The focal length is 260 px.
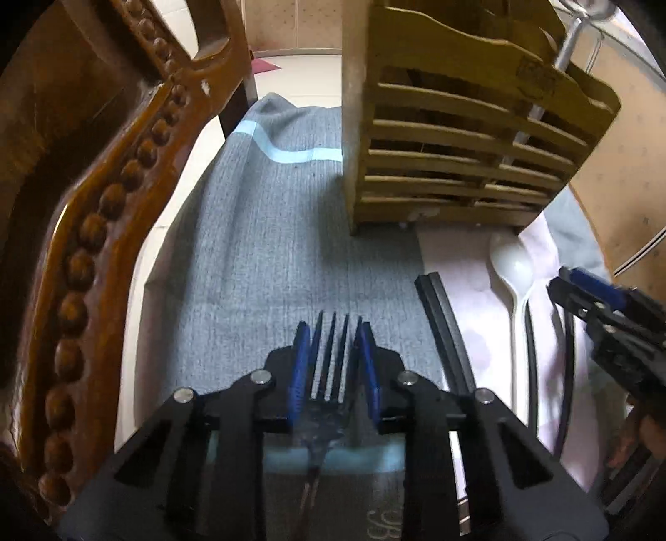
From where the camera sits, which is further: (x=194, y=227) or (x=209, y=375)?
(x=194, y=227)

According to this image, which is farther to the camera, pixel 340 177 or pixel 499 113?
pixel 340 177

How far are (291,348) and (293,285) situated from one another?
1.77 inches

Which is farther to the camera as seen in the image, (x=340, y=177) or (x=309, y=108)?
(x=309, y=108)

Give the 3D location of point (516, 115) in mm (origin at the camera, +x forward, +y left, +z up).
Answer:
(73, -77, 63)

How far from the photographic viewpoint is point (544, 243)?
154 mm

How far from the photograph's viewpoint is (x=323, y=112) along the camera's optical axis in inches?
8.82

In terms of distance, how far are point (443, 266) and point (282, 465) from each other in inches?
5.63

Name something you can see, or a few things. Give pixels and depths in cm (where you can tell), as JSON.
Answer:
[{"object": "metal handle", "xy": [567, 45]}, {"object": "grey cloth", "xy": [258, 249], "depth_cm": 14.6}, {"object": "dark fork", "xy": [331, 354], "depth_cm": 12.1}, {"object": "carved wooden chair", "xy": [104, 199]}]

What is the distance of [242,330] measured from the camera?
12.4cm

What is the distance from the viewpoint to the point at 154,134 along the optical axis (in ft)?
0.246

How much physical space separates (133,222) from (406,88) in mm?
106

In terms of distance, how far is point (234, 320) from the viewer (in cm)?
12.6

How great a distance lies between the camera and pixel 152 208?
0.079 meters

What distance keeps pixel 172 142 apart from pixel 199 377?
11.4cm

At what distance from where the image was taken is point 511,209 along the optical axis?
13.5 cm

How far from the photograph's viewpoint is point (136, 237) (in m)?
0.071

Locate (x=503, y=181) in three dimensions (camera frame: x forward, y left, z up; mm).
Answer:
(117, -97, 48)
